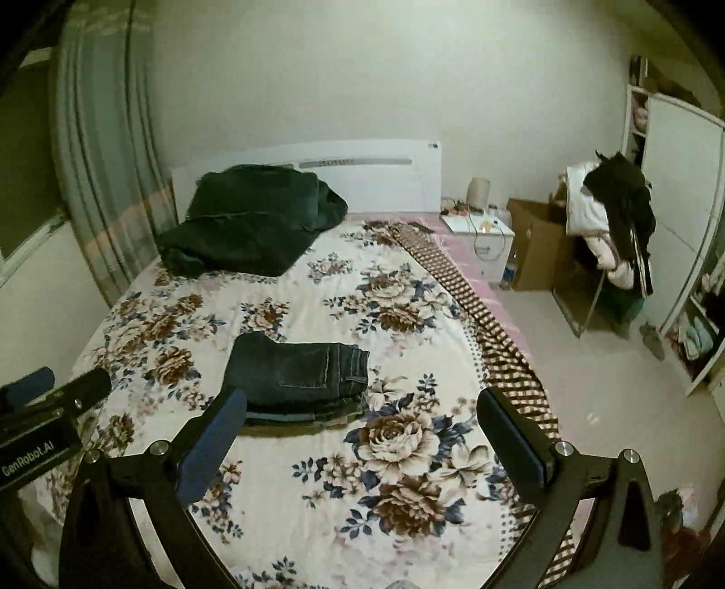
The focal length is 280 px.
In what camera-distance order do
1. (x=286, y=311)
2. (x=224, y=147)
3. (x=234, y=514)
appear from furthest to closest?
1. (x=224, y=147)
2. (x=286, y=311)
3. (x=234, y=514)

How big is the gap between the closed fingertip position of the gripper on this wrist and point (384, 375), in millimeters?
602

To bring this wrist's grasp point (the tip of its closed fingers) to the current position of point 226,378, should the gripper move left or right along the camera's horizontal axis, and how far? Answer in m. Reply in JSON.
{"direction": "left", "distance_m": 0.290}

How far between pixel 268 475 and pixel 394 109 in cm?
177.7

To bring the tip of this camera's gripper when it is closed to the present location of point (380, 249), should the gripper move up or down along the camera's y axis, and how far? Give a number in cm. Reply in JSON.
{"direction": "up", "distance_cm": 29.6}

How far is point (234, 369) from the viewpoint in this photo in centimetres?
56.0

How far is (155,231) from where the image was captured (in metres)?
1.377

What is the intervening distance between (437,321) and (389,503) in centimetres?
56.1

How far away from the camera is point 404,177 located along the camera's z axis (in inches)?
60.06

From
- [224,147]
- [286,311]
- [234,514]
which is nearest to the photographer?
[234,514]

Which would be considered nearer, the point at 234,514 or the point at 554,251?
the point at 234,514

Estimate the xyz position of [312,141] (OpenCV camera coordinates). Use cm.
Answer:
(-29.0, -98.1, 141.9)

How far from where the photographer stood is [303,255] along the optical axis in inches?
47.98

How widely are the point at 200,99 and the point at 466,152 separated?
1.721 metres

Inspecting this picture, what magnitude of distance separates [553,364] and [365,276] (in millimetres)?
1188

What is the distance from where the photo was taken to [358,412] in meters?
0.630

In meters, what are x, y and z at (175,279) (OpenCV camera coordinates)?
(-0.854, -0.125, 1.067)

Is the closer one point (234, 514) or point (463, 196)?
point (234, 514)

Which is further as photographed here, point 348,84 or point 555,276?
point 555,276

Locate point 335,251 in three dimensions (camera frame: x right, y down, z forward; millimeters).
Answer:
(-115, -251, 1241)

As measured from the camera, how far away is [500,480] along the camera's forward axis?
0.464 metres

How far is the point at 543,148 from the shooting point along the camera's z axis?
142.2 centimetres

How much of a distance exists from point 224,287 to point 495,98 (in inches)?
74.33

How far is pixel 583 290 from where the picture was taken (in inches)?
66.20

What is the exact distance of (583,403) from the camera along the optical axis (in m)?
1.066

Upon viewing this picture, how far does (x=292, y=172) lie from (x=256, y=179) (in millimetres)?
211

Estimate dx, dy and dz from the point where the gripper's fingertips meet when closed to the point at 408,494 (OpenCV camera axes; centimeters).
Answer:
(9.6, 34.9, 34.0)
